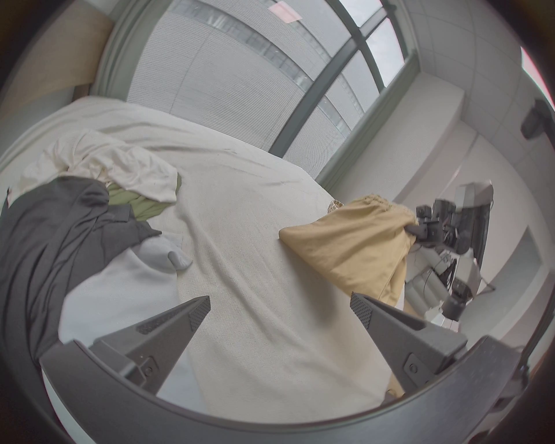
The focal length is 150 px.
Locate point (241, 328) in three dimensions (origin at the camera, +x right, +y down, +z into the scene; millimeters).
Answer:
(-46, 138, 167)

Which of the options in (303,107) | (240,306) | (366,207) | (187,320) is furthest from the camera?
(303,107)

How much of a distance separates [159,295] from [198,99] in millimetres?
1255

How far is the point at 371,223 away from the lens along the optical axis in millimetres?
258

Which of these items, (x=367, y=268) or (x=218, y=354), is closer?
(x=218, y=354)

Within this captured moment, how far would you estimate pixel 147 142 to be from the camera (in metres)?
0.326

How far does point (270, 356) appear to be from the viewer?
153 mm

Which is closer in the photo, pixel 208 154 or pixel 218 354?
pixel 218 354

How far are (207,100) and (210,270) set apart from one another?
1.229 m

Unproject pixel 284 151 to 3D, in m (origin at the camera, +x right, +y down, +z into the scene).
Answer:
(0.075, -0.708, 1.412)

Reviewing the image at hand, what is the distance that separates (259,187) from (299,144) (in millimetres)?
1214

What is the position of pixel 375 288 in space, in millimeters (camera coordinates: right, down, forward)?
(133, 91, 172)

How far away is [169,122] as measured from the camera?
55.1 cm

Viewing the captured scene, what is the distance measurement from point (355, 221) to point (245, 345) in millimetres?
281

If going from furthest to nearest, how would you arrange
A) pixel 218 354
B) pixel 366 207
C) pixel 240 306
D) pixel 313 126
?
1. pixel 313 126
2. pixel 366 207
3. pixel 240 306
4. pixel 218 354

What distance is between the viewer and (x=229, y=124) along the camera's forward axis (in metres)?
1.067

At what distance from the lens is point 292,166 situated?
4.502 feet

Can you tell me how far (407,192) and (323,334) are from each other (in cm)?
247.0

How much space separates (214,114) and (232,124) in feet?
0.573

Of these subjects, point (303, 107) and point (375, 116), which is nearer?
point (303, 107)

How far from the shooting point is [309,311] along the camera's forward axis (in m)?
0.244

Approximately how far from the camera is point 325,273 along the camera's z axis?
0.241 metres

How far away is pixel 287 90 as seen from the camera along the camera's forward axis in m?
1.077
